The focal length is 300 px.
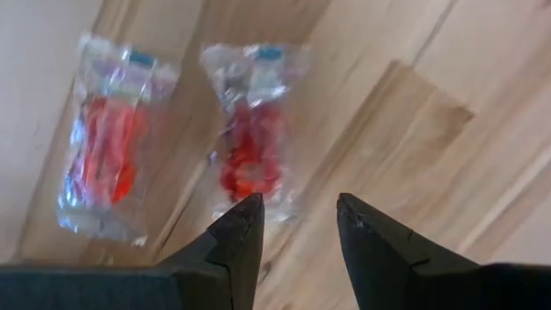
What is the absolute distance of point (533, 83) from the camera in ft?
0.390

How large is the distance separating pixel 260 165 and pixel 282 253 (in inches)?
1.82

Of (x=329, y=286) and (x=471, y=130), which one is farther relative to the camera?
(x=329, y=286)

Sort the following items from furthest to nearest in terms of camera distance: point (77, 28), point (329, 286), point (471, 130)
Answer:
point (329, 286), point (471, 130), point (77, 28)

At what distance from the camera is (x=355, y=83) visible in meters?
0.115

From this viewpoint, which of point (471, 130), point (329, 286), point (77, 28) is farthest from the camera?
point (329, 286)

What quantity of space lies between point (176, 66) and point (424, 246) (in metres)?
0.098

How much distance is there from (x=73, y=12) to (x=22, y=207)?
8.4cm

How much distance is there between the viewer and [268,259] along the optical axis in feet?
0.459

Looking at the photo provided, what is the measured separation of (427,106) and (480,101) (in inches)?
0.88

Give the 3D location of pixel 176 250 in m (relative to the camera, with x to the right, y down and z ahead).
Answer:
(-0.045, 0.044, 0.135)

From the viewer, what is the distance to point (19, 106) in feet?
0.364

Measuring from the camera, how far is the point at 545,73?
0.386 ft

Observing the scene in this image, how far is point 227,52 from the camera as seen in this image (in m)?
0.108

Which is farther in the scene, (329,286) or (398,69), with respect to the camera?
(329,286)

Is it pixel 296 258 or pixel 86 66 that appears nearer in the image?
pixel 86 66

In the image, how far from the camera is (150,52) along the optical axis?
4.22 inches

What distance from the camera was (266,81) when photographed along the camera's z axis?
0.369 ft

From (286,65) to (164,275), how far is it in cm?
9.2

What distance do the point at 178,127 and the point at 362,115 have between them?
73mm

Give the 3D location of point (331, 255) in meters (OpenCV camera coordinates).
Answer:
(0.027, 0.048, 0.141)

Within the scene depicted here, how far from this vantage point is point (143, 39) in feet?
0.346

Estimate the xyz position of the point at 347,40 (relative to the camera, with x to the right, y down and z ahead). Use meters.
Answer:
(0.027, -0.042, 0.110)
